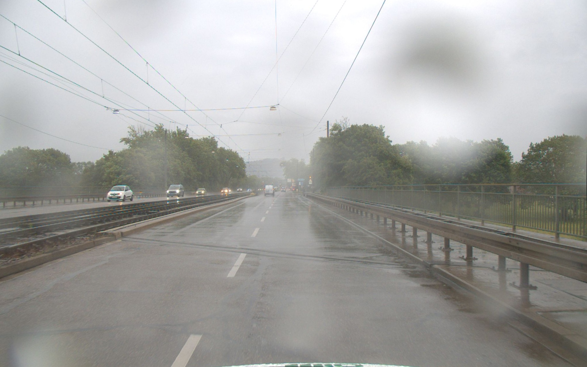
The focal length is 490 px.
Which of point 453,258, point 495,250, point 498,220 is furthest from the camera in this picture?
point 498,220

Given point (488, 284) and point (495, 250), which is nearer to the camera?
point (488, 284)

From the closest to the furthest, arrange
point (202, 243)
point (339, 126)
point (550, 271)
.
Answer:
point (550, 271), point (202, 243), point (339, 126)

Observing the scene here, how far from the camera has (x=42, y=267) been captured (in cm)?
886

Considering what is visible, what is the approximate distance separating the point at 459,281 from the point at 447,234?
234 centimetres

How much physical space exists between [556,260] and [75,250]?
29.4ft

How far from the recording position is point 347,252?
444 inches

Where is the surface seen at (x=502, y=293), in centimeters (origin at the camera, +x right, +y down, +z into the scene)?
(275, 145, 665)

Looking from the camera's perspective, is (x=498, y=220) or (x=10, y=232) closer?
(x=10, y=232)

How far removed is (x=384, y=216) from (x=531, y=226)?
4.37 m

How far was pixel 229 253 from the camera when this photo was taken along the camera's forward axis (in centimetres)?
1118

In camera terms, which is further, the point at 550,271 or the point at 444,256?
the point at 444,256

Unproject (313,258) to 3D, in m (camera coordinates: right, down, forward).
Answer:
(0.33, 1.58, 10.44)

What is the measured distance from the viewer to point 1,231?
48.6ft

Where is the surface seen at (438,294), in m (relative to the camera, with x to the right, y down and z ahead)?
(2.02, 1.57, 7.12)

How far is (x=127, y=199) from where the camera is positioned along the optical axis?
163 feet

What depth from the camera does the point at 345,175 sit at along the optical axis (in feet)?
229

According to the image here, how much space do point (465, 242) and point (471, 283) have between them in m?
1.76

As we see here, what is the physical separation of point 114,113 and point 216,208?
58.7 feet

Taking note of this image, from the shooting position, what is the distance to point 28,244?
12.5 m

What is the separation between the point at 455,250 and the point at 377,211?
6825 millimetres

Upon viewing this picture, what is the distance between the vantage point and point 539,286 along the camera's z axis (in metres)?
6.95

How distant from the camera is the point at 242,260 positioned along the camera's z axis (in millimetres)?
9966
